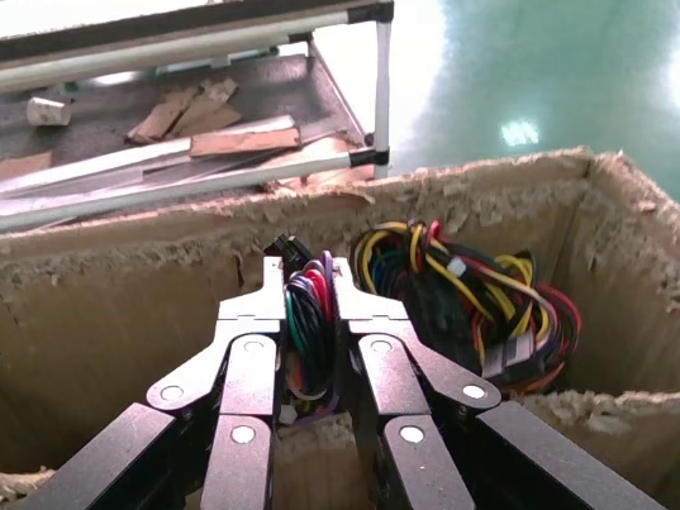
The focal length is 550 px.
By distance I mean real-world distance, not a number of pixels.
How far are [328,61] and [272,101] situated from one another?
0.204 m

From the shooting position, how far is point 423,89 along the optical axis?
86.37 inches

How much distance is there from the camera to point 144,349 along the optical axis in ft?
0.780

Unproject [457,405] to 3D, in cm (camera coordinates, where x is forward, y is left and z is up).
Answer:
(10.0, -2.0, -2.7)

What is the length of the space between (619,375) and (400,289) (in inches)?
3.49

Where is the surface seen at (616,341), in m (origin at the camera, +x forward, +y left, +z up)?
(0.218, -0.102, -0.032)

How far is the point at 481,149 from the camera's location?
1.874 metres

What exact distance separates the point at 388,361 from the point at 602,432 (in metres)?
0.092

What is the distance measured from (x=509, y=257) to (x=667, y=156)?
1857mm

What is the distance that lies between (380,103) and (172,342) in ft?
2.762

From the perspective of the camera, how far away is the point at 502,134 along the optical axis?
6.353 ft

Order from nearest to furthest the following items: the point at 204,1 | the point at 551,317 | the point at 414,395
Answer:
the point at 414,395 < the point at 551,317 < the point at 204,1

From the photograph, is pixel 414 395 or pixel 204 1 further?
pixel 204 1

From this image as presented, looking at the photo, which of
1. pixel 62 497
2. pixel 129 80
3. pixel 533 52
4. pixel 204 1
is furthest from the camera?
pixel 533 52

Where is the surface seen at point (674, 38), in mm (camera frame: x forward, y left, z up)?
(2413, -1322, 865)

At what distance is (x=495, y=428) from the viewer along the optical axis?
9.3cm

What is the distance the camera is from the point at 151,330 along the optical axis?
231mm

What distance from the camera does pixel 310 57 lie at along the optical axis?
1535mm

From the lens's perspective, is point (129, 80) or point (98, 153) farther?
point (129, 80)

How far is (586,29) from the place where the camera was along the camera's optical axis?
8.254ft

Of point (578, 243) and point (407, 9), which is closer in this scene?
point (578, 243)

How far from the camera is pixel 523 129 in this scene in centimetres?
195.6

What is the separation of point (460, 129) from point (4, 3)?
1480 millimetres
